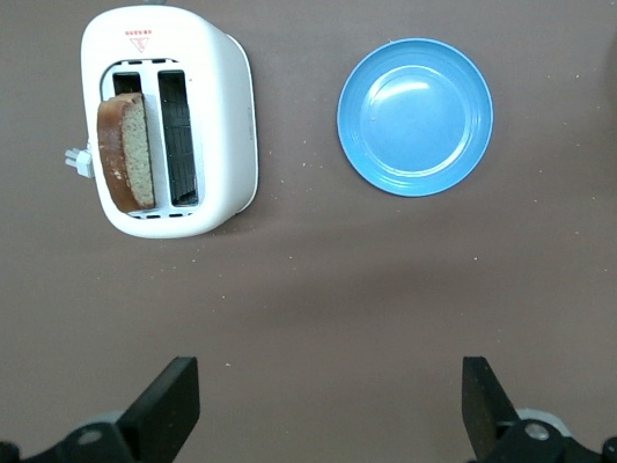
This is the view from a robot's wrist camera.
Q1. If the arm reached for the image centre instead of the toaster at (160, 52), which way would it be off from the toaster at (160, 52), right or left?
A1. right

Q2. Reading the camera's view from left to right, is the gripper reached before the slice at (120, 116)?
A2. no

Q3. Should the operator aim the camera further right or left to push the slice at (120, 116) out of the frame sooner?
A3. right

